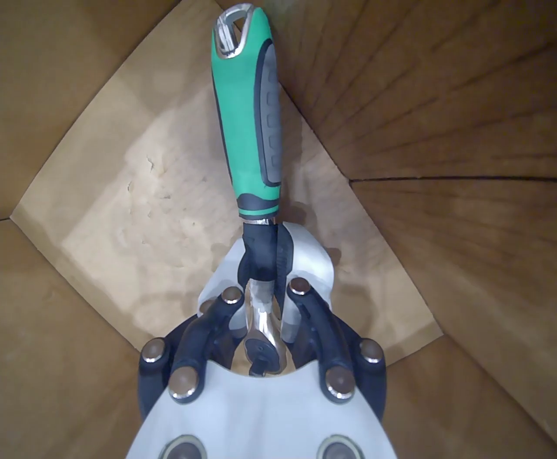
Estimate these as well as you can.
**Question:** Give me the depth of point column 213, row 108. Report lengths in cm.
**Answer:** 14

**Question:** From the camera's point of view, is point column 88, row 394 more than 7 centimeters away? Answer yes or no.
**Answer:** yes

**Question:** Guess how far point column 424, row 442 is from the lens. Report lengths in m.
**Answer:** 0.12

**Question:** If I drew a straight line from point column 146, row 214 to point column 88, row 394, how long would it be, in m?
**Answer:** 0.15

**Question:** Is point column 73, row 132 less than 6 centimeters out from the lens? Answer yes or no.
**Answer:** no

